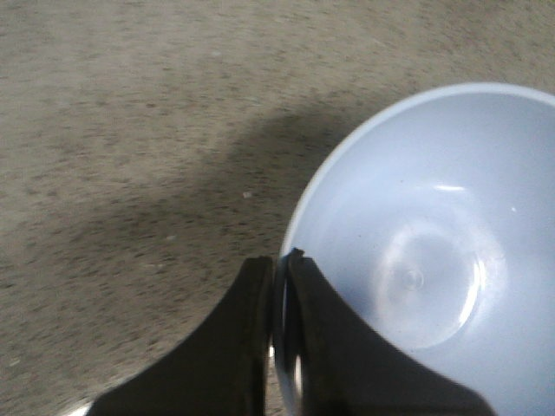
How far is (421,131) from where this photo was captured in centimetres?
14.3

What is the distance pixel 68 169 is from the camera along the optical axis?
0.241 metres

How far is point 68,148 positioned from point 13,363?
116 millimetres

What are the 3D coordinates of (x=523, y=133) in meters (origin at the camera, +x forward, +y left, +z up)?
(0.142, -0.081, 0.018)

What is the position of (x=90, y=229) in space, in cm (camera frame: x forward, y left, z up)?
(23.8, 10.4, -2.3)

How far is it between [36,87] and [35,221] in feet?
0.251

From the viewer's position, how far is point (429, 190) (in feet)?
0.542

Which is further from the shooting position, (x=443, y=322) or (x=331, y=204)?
(x=443, y=322)

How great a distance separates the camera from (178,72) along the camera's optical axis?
26.3 centimetres

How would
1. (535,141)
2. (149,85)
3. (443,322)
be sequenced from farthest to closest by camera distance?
1. (149,85)
2. (443,322)
3. (535,141)

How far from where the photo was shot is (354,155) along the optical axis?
0.141m

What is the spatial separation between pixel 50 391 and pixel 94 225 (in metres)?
0.086

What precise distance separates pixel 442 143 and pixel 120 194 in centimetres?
17.7

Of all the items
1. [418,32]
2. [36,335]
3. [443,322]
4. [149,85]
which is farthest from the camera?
[418,32]

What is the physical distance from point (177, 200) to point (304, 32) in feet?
0.460

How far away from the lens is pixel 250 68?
27.3 cm

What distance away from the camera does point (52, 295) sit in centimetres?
22.8

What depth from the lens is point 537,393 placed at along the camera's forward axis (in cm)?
15.6

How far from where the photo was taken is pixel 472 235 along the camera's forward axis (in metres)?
0.171

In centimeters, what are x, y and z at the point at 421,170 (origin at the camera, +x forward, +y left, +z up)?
(15.9, -5.3, 0.7)

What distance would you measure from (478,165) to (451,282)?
4.9 cm

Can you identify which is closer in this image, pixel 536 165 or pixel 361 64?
pixel 536 165

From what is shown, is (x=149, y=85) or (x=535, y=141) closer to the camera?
(x=535, y=141)
